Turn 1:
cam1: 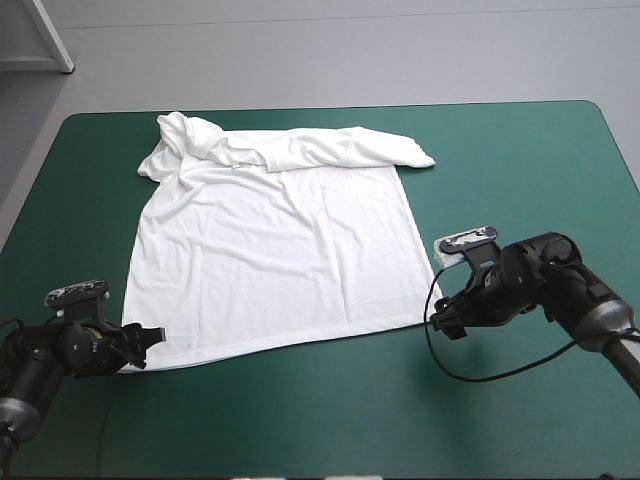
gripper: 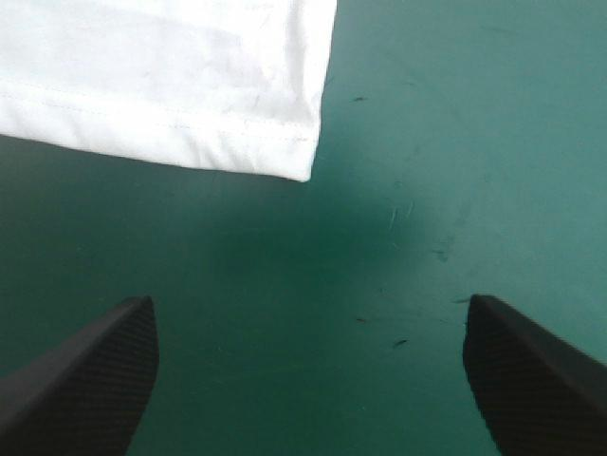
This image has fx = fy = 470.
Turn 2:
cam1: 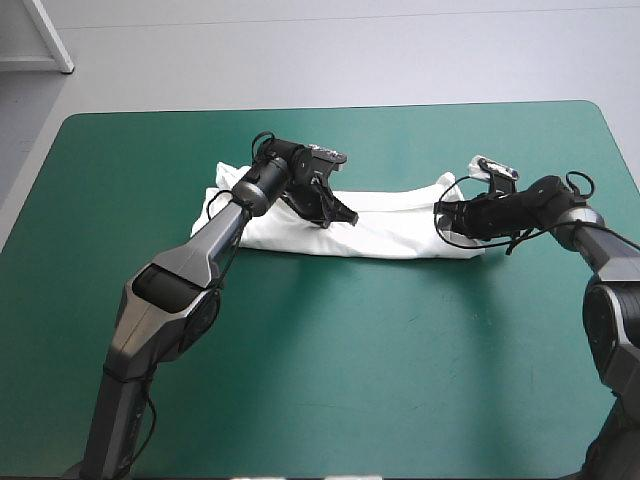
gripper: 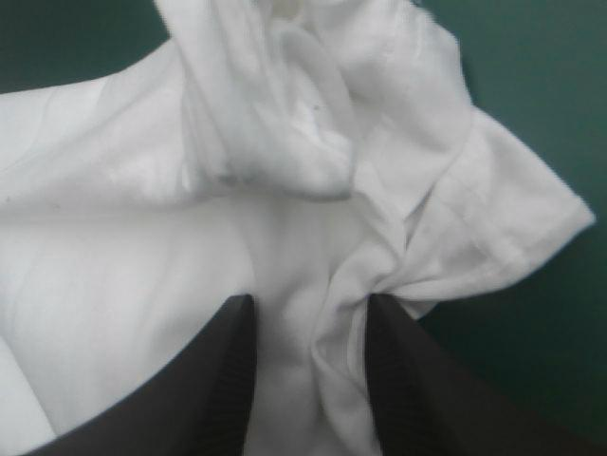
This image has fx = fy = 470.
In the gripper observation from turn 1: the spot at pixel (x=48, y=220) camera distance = 0.190 metres.
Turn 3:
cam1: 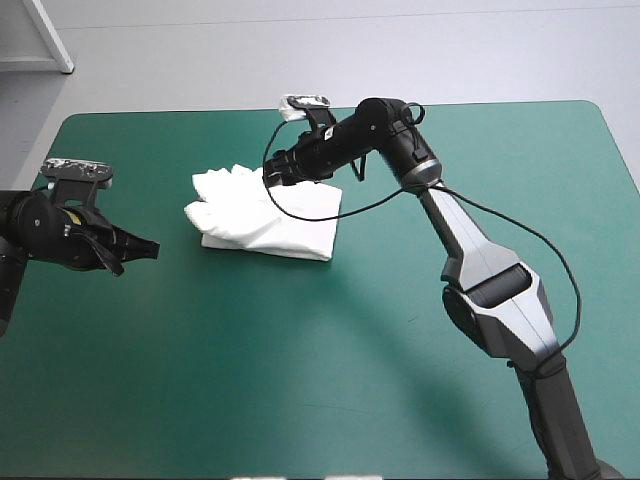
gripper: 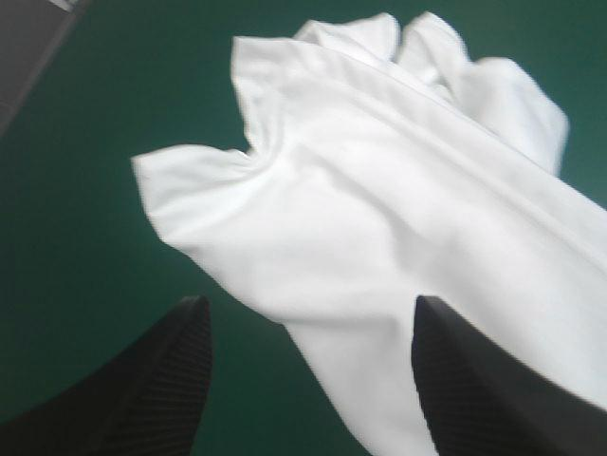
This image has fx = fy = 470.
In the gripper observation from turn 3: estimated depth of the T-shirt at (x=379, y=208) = 0.271 metres.
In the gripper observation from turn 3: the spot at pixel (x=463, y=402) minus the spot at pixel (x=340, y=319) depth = -0.180 metres.
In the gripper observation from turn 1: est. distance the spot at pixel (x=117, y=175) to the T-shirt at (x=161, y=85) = 0.040 metres.
